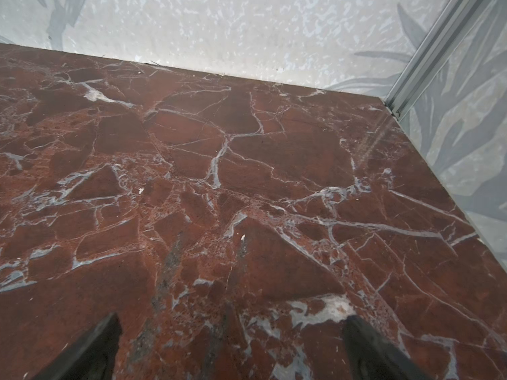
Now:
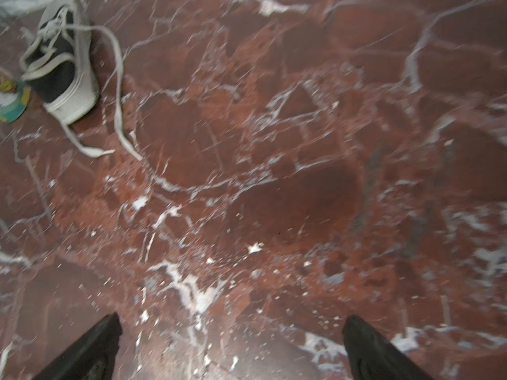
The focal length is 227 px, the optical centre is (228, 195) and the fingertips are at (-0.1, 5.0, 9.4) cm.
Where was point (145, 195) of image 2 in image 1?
out of view
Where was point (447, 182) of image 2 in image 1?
[243, 280]
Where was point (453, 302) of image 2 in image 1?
out of view
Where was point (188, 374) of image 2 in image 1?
out of view
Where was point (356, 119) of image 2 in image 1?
[160, 208]
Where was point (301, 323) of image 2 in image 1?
out of view
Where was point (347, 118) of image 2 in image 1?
[151, 205]
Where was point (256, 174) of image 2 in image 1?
[0, 275]
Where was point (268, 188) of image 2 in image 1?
[14, 297]
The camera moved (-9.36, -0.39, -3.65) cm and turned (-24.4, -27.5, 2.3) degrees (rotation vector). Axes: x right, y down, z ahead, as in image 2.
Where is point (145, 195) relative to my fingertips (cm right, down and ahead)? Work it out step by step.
Same point in image 1: out of view, so can't triangulate
Estimated depth ~ 29.2 cm
Right of the camera = (x - centre x) * depth / focal length = (145 - 228) * 29.2 / 227 = -10.7 cm
Down from the camera = (y - centre y) * depth / focal length = (195 - 195) * 29.2 / 227 = 0.0 cm
From the fingertips = (right, down, depth) - fingertips = (-10.7, 0.0, 29.2) - (-0.1, 5.0, 9.4) = (-10.6, -5.0, 19.8) cm
Between the fingers? no
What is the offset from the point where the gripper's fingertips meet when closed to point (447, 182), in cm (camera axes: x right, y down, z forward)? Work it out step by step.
Same point in image 1: (243, 280)
Lens distortion: small
Without the rotation = (243, 280) rotated by (24.4, 27.5, -2.3) degrees = (364, 180)
Shift in x = 364 - 447 = -83 px
Pixels from centre = 364 - 228 = 136 px
Depth = (focal length * move right - pixels from centre * move ahead) / shift = (227 * (-9.36) - 136 * (-3.65)) / (-83) = (-2124.72 - (-496.4)) / (-83) = -1628.32 / (-83) = 19.6 cm
Right of the camera = (x - centre x) * depth / focal length = (447 - 228) * 19.6 / 227 = 18.9 cm
Down from the camera = (y - centre y) * depth / focal length = (182 - 195) * 19.6 / 227 = -1.1 cm
From the fingertips = (right, down, depth) - fingertips = (18.9, -1.1, 19.6) - (-0.1, 5.0, 9.4) = (19.0, -6.1, 10.2) cm
Between the fingers? no
